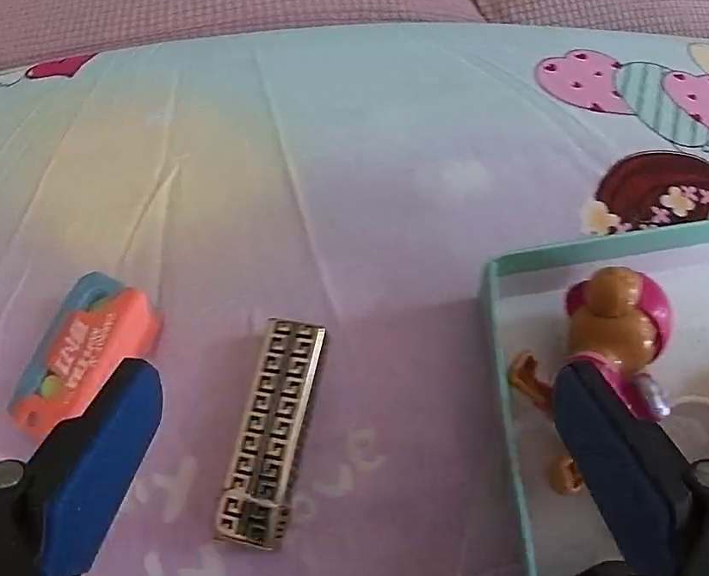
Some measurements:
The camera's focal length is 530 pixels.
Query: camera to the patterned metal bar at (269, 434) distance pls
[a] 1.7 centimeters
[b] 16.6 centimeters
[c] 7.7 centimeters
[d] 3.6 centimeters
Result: b
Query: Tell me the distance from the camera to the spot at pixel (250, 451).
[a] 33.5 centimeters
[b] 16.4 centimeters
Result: b
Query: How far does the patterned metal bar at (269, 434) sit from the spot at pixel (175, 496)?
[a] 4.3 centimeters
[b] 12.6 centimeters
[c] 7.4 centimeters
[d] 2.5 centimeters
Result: a
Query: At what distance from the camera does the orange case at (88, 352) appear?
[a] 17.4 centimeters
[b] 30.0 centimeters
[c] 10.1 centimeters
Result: a
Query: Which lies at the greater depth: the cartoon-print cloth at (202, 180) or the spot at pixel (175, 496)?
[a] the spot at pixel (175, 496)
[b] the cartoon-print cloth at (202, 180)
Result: b
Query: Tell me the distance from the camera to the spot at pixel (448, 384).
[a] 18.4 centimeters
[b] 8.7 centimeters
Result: a
